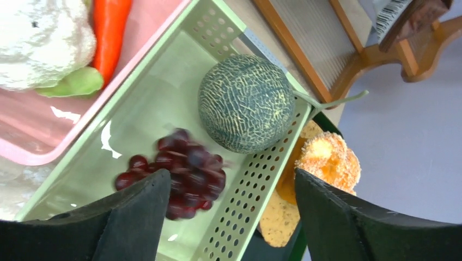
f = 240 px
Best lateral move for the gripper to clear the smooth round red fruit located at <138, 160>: right.
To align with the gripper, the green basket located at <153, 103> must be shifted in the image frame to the right.
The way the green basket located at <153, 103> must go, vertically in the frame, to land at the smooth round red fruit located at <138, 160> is down.
